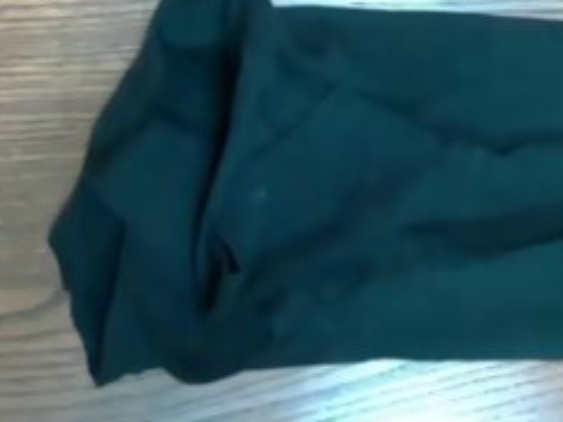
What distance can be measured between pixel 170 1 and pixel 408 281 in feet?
0.579

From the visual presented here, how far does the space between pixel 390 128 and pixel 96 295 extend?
0.163 m

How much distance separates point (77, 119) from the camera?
1.194ft

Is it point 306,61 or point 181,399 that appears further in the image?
point 181,399

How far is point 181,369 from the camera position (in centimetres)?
37.2

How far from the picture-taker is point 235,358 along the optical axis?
374 mm

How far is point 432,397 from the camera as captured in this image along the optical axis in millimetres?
393

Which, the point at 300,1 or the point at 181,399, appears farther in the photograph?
the point at 181,399

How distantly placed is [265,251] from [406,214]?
7.2cm

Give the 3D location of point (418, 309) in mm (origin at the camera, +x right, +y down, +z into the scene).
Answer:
(67, 48, 370)

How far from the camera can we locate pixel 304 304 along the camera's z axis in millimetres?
377

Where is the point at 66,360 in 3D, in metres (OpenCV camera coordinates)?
(-0.106, 0.074, 0.383)

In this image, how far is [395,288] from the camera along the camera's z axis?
36.9cm

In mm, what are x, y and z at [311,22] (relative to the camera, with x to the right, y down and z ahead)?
(15, -91, 358)

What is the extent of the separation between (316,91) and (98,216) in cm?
12.0

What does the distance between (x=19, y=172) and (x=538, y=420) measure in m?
0.294

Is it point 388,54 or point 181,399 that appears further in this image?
point 181,399

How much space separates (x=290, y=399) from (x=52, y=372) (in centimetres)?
12.0

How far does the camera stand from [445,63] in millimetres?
363

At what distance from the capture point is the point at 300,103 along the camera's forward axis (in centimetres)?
36.6

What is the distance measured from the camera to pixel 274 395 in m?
0.390
